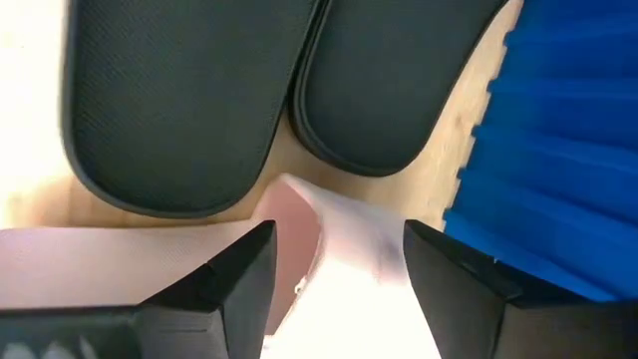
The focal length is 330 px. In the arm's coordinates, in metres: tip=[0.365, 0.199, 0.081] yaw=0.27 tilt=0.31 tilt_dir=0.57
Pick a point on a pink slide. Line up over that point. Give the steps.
Pink slide: pixel (339, 239)
Spot straight below the gripper: (348, 232)
Gap right in the picture ≈ -0.003 m
Gap up in the picture ≈ -0.001 m
Picture right, in the arm's axes = (cos(yaw), sin(yaw)) = (cos(0.27), sin(0.27)) = (0.964, 0.267)
Picture up, in the arm's axes = (-sin(yaw), cos(yaw)) = (-0.267, 0.964)
Move = gap right * picture right + gap up * picture up = -0.003 * (0.964, 0.267) + (-0.001) * (-0.267, 0.964) = (-0.003, -0.002) m
Goal = tip + move = (0.365, 0.199) + (-0.003, -0.002) = (0.362, 0.197) m
Distance to move = sqrt((-0.003)^2 + (-0.002)^2) = 0.004 m
Lined up to begin with (within 0.02 m)? 0.004 < 0.02, so yes
